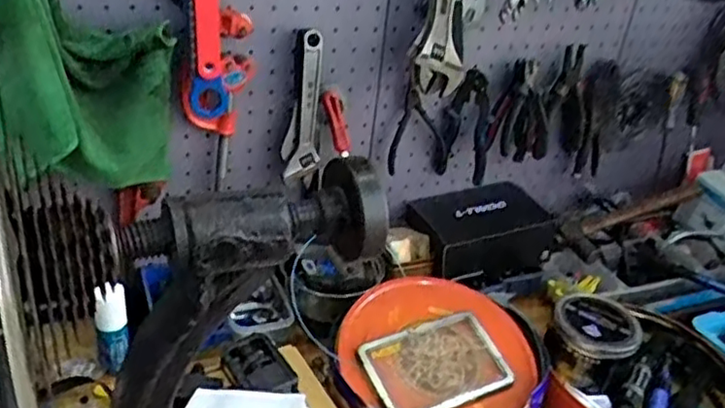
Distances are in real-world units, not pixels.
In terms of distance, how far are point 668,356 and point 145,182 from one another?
2.694 feet

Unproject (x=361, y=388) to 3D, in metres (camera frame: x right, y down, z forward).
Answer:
(-0.002, 0.235, 0.851)

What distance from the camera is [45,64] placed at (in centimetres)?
73.5

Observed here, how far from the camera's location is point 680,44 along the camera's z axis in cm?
113.3

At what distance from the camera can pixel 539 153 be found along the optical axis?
115.9 centimetres

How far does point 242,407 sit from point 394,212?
0.480m

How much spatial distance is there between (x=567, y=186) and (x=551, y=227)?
151 mm

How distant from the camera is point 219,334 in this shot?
97.1 centimetres

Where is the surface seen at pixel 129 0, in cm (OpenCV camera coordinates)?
(-28.4, -24.8, 81.3)

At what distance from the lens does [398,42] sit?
0.968m

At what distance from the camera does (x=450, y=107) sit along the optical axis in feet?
3.408

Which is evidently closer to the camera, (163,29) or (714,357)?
(163,29)

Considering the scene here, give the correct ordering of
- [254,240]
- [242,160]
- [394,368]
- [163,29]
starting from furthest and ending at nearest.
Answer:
[242,160]
[394,368]
[163,29]
[254,240]

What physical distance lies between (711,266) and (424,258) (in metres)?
0.606

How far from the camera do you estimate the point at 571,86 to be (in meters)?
1.080

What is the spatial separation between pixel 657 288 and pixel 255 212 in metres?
1.044

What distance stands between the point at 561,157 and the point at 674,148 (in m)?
0.230

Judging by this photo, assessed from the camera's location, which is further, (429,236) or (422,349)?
(429,236)

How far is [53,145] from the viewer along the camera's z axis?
0.764 metres

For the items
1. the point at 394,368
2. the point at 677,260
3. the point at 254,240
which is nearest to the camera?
the point at 254,240

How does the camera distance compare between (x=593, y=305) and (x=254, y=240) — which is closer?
(x=254, y=240)

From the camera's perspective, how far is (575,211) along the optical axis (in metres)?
1.272

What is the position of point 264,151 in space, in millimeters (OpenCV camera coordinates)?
(-145, -78, 988)
